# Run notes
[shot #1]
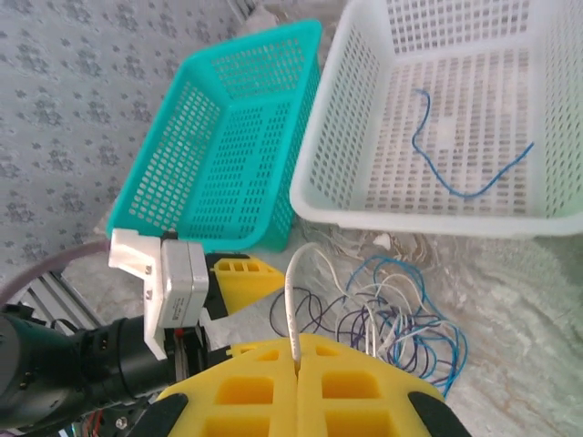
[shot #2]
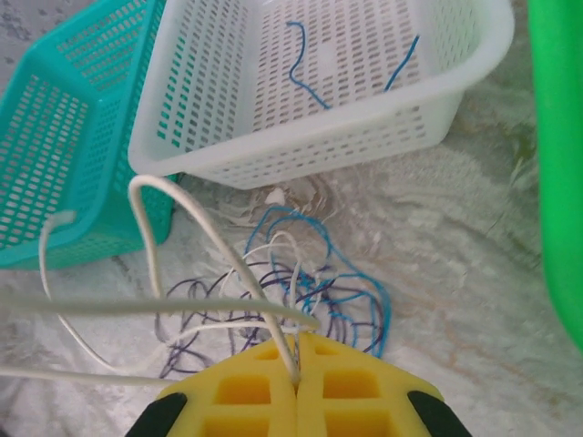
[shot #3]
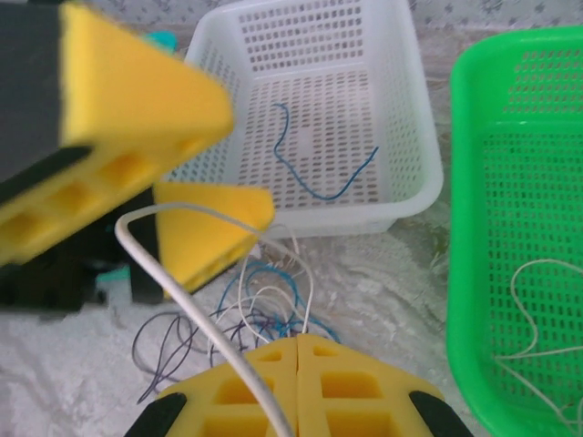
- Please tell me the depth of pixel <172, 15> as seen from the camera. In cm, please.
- I'd say 70.0 centimeters.
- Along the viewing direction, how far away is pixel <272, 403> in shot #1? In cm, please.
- Pixel <272, 403> in shot #1 sits about 6.1 centimeters away.
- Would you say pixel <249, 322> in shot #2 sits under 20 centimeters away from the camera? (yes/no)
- no
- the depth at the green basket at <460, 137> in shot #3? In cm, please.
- 30.1 centimeters from the camera.
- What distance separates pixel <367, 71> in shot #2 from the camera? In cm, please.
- 33.4 centimeters.
